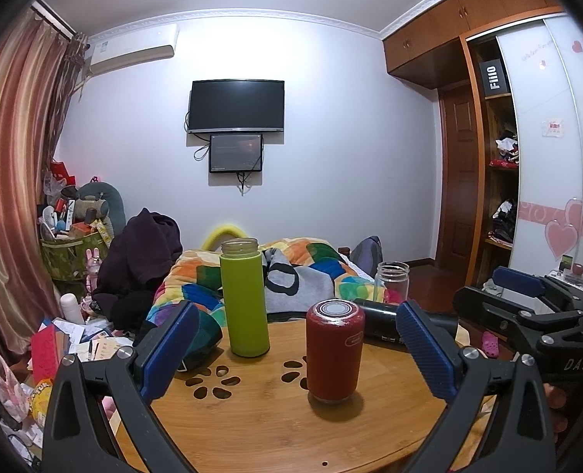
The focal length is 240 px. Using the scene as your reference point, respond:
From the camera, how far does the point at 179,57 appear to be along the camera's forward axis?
139.2 cm

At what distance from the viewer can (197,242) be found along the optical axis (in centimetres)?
178.7

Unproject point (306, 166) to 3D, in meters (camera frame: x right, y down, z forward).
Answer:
(0.123, -0.567, 1.865)

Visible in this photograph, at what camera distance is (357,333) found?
207mm

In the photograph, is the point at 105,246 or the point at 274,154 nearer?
the point at 105,246

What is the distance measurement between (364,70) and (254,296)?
7.633 feet

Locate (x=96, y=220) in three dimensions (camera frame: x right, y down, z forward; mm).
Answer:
(-1435, -116, 1301)

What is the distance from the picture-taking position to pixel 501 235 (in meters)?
1.132

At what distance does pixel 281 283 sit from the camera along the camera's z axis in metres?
0.664

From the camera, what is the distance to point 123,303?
25.96 inches

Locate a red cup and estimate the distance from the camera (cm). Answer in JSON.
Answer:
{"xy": [334, 352], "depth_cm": 20.5}

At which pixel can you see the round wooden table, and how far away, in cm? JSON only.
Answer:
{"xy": [260, 429], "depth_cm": 19.4}

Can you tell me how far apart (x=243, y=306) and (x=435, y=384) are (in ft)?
0.942

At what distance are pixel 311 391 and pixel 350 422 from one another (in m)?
0.061

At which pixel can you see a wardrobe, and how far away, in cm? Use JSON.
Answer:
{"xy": [498, 178], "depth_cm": 113.7}

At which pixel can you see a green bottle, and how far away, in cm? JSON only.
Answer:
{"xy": [244, 298], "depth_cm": 32.0}

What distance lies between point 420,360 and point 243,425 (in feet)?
0.741

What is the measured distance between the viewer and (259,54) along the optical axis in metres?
1.549

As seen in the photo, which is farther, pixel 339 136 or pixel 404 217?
pixel 404 217

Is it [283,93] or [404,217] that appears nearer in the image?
[283,93]

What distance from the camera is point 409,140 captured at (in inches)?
80.61
